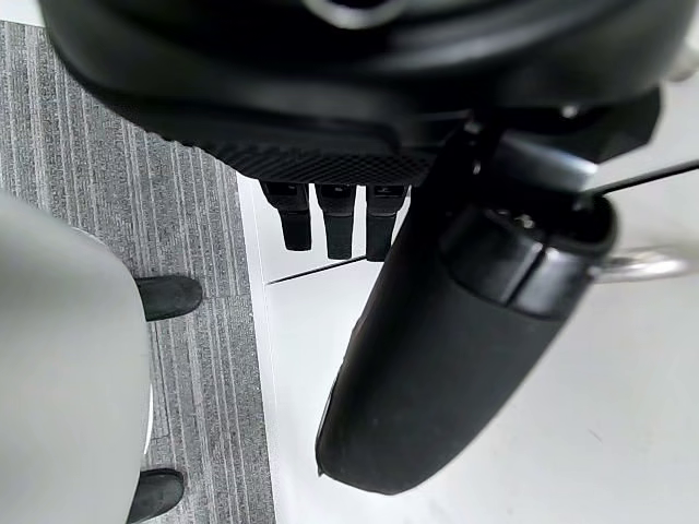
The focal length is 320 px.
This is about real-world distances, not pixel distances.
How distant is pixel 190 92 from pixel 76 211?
1.945 ft

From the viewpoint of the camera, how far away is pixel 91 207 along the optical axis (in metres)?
0.484

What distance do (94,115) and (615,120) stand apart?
2.200 feet

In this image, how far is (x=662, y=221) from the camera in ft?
0.325

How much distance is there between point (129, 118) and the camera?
0.175 feet

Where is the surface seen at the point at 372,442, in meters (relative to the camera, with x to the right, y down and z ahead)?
(0.002, 0.033, 0.066)

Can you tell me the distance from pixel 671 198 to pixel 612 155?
2.53 inches

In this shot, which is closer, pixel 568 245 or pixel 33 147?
pixel 568 245

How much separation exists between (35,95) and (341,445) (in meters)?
0.680

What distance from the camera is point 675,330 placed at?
9.9 cm

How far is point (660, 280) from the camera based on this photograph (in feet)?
0.326

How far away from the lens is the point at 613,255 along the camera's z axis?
0.106 meters

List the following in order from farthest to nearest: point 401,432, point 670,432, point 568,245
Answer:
point 670,432 → point 401,432 → point 568,245

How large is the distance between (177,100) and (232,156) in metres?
0.032

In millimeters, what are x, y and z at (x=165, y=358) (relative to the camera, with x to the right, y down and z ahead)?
(-317, 129, 519)

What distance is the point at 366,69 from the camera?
39 mm

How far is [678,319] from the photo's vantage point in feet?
0.320

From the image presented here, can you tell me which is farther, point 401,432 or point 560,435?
point 560,435

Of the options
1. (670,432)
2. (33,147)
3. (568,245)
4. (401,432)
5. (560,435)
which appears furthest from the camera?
(33,147)

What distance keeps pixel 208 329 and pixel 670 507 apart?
0.580 m

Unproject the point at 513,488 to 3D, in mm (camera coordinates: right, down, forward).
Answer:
(70, 100, 154)

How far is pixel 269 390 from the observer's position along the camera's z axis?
0.548 metres
